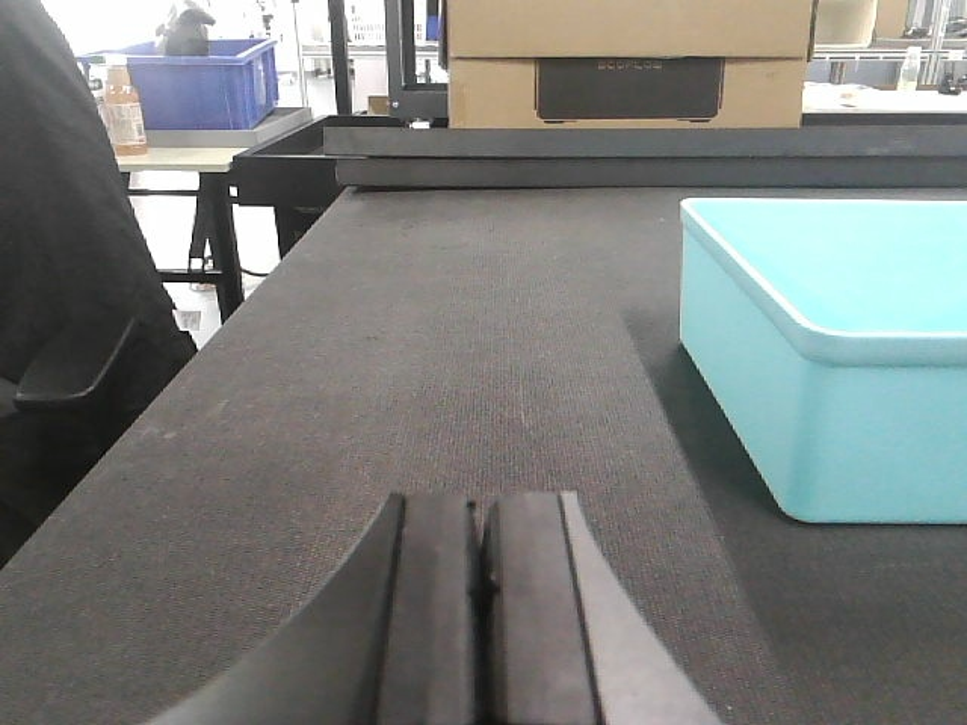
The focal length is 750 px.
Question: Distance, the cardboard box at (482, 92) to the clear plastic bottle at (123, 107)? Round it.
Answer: Around 34 inches.

